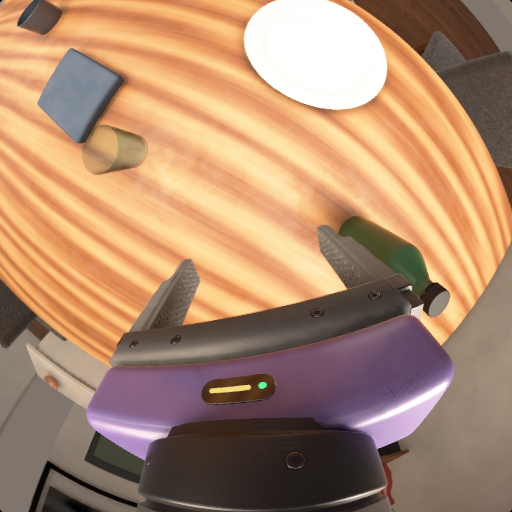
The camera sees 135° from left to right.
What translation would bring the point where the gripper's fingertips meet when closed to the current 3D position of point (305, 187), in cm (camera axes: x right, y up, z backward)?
(7.8, 10.7, -14.0)

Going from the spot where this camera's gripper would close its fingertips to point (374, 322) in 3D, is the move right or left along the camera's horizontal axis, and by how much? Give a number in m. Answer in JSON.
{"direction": "right", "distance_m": 0.035}

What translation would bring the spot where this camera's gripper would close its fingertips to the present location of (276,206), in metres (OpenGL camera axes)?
(0.033, 0.078, -0.151)

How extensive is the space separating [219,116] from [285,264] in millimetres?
268

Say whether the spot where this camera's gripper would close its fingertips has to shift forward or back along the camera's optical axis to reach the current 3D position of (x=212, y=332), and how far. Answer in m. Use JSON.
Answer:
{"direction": "back", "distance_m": 0.115}

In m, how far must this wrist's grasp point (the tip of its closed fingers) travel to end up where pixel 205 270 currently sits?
0.215

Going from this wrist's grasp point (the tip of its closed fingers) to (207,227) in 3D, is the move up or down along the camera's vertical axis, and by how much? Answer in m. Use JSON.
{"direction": "up", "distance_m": 0.046}

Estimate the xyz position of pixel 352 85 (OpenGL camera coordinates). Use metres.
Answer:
(0.156, 0.275, -0.250)

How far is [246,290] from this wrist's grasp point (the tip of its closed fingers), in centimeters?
22.1

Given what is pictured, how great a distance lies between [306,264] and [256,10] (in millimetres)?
474

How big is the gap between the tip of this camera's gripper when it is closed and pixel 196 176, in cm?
20.2

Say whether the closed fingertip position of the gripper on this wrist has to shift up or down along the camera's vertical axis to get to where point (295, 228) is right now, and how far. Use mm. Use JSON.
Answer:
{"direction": "up", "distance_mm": 45}

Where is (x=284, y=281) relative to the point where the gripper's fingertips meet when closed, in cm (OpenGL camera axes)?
(5.2, -4.7, -20.4)

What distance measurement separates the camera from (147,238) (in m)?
0.353

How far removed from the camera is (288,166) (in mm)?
312

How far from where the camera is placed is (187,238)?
0.355m

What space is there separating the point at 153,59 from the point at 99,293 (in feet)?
1.590

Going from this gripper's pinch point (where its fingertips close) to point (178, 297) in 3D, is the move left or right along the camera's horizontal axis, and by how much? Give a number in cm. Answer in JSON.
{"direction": "left", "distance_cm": 5.4}

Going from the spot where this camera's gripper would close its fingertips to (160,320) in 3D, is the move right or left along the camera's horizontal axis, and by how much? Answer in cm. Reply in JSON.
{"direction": "left", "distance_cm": 5.4}

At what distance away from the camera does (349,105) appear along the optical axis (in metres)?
0.256
